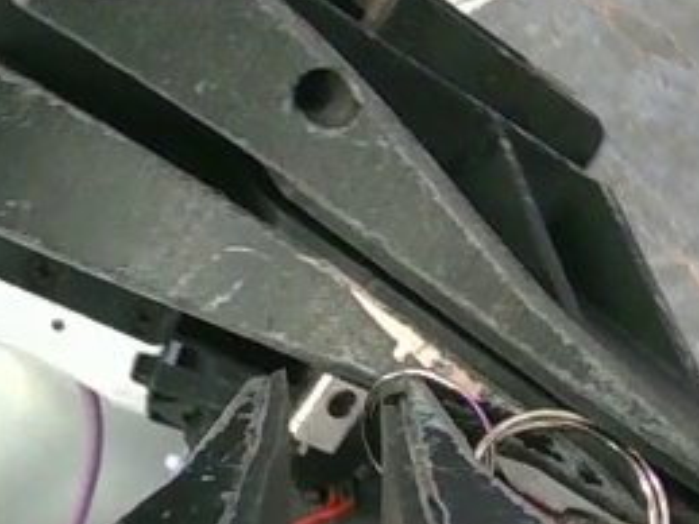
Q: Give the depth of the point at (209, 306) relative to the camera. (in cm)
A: 15.7 cm.
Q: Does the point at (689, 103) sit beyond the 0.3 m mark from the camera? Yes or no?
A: Yes.
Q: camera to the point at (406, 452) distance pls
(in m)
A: 0.115 m.
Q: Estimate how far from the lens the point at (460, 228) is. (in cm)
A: 14.9 cm.
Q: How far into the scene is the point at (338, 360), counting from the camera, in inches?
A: 6.1 in.
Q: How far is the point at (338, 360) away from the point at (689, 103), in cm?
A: 47.3 cm.
